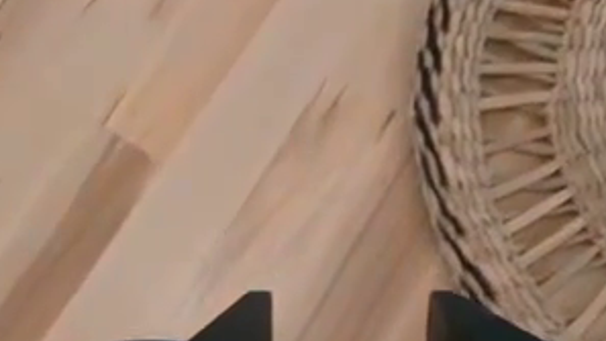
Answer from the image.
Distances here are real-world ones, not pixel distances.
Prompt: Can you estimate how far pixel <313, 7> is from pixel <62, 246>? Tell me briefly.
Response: Straight line: 6.7 inches.

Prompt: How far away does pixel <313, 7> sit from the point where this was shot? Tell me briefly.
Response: Approximately 13.4 inches.

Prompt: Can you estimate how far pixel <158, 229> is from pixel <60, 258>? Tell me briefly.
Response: Straight line: 1.9 inches.

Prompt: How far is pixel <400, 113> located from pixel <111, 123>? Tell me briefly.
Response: It comes to 5.6 inches.

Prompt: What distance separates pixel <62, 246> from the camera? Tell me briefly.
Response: Roughly 12.1 inches.

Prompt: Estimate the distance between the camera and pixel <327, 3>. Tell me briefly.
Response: Pixel <327, 3> sits about 13.4 inches away.

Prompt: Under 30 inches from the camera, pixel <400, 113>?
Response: yes

